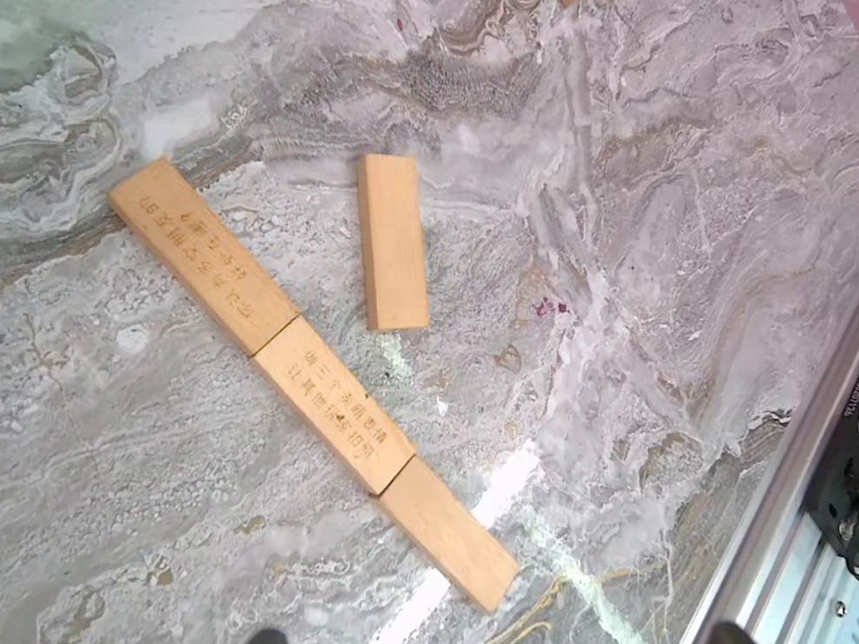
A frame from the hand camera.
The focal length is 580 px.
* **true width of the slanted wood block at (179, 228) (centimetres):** 2.5
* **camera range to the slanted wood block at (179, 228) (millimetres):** 222
